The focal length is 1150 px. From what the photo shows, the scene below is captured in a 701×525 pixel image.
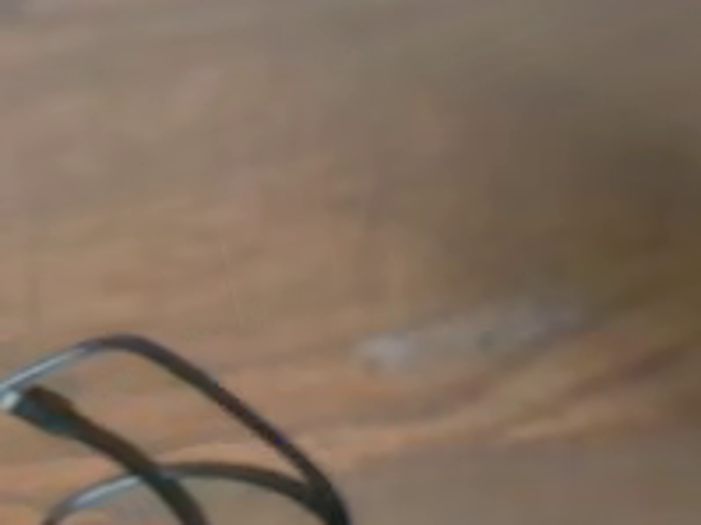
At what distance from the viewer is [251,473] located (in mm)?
414

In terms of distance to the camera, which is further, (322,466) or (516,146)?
(516,146)

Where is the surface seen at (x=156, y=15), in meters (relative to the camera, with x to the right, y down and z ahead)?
(-0.085, -0.110, 0.518)

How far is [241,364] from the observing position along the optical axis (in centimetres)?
43.6

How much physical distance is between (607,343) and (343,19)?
187 millimetres

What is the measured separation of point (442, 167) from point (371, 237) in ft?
0.134

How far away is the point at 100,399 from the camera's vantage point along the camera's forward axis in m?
0.440

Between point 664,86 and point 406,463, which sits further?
point 664,86

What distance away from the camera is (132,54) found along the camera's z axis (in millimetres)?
511

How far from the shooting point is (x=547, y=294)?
0.426 metres

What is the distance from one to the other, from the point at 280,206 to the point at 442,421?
113 millimetres

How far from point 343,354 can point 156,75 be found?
15.9cm

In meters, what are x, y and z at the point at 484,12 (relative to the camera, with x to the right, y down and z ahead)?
(0.058, -0.107, 0.489)

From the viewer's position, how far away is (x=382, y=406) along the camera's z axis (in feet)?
1.369

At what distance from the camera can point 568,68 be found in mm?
468

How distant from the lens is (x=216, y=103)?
491 millimetres

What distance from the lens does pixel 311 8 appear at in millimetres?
506

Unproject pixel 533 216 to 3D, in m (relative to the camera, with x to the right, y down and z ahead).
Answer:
(0.072, -0.018, 0.441)

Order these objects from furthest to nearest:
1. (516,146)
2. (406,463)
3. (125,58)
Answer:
(125,58)
(516,146)
(406,463)

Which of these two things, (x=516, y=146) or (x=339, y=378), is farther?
(x=516, y=146)

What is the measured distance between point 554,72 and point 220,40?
0.147 meters

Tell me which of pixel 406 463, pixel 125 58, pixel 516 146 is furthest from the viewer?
pixel 125 58

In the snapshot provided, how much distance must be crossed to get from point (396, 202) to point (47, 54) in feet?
0.589
